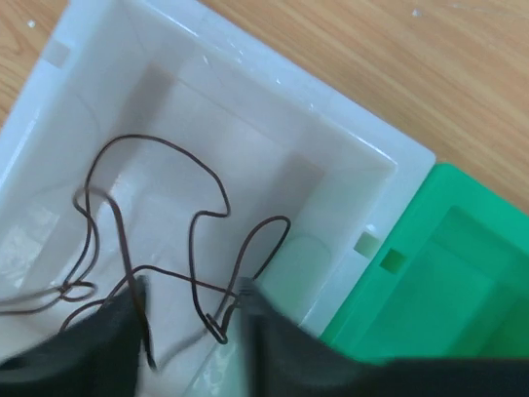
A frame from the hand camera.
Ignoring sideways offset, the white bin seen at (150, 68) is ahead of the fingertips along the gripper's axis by ten centimetres.
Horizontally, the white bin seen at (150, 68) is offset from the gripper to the left.
